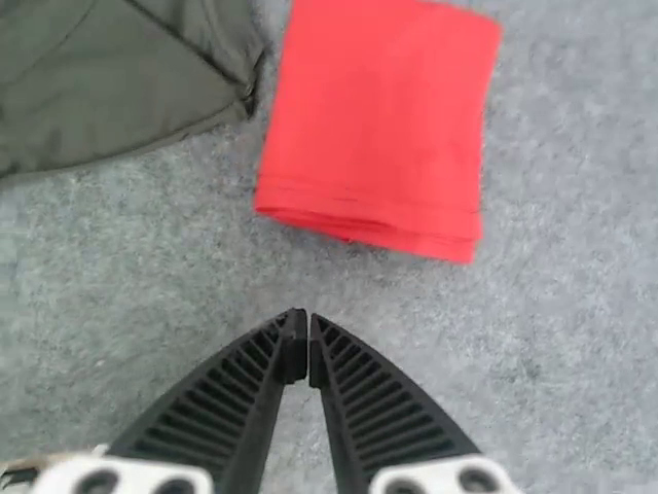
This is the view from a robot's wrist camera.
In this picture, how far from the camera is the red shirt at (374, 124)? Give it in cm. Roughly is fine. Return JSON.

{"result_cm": 28}

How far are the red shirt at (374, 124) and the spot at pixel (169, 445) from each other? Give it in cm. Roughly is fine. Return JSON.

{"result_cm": 23}

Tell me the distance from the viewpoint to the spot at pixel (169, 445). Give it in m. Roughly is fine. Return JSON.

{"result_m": 0.08}

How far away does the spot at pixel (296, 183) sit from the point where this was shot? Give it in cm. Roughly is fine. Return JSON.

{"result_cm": 25}

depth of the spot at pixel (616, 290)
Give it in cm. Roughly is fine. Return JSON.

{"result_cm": 37}

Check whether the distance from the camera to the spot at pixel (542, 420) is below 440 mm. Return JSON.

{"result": true}

